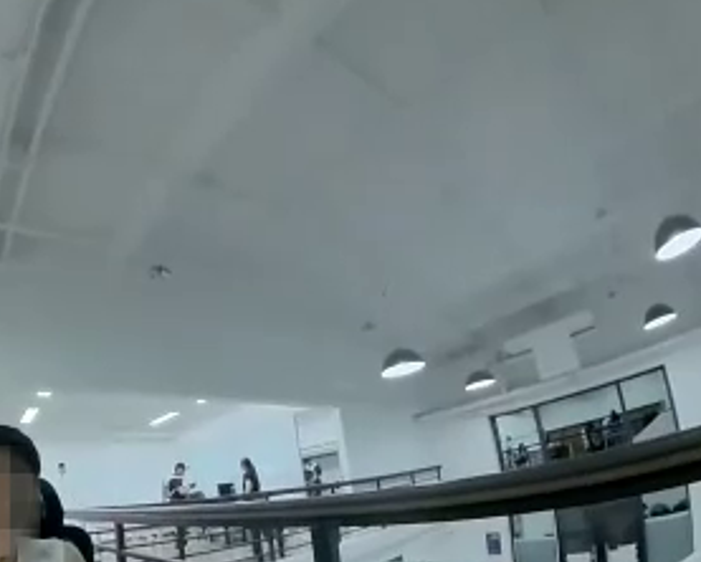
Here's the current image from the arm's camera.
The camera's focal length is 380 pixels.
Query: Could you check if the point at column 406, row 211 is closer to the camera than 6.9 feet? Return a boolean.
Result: false
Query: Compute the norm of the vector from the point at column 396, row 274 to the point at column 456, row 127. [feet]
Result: 6.0
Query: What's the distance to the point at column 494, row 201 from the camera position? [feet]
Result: 13.8
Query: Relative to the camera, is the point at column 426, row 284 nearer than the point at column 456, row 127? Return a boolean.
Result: false
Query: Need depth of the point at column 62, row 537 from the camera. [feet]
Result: 2.1
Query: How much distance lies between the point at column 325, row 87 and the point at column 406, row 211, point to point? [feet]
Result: 5.1
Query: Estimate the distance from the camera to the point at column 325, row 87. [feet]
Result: 9.3
